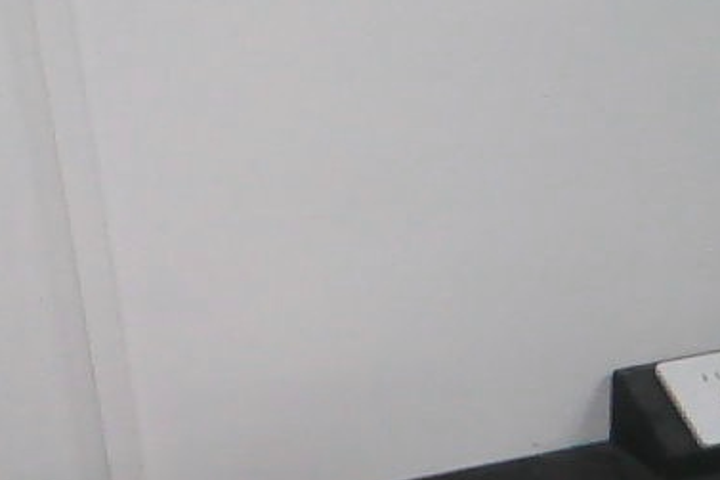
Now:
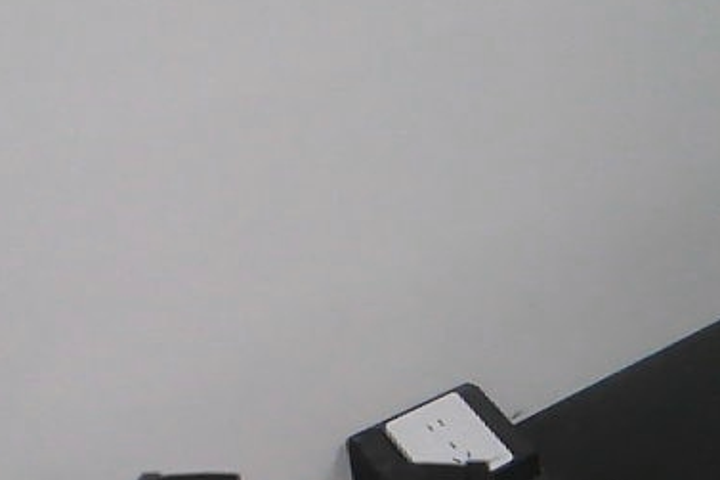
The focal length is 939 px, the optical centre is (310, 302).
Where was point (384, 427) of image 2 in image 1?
[655, 367]
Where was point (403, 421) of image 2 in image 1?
[677, 366]
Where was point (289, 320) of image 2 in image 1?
[581, 239]
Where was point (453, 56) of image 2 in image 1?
out of view
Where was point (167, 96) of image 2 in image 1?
out of view
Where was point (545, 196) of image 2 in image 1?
out of view
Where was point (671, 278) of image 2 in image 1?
out of view
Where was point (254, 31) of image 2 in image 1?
out of view
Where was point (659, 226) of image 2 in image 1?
out of view
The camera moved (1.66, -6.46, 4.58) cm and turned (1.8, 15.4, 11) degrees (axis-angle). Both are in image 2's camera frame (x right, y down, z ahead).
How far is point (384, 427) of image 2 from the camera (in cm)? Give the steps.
In image 1: (655, 367)
Lens distortion: small
Corrected for the turn = (655, 367) rotated by (-1.8, -15.4, -11) degrees = (398, 352)
Disparity in y = 352 - 427 = -75 px
Pixels from centre = 352 - 302 = 50 px
Depth = (focal length * move down - pixels from centre * move ahead) / disparity = (939 * (-6.46) - 50 * 4.58) / (-75) = (-6065.94 - 229) / (-75) = -6294.94 / (-75) = 83.9 cm
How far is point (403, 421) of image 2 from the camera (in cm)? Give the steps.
In image 1: (677, 366)
Lens distortion: small
Corrected for the turn = (677, 366) rotated by (-1.8, -15.4, -11) degrees = (417, 347)
Disparity in y = 347 - 421 = -74 px
Pixels from centre = 347 - 302 = 45 px
Depth = (focal length * move down - pixels from centre * move ahead) / disparity = (939 * (-6.46) - 45 * 4.58) / (-74) = (-6065.94 - 206.1) / (-74) = -6272.04 / (-74) = 84.8 cm
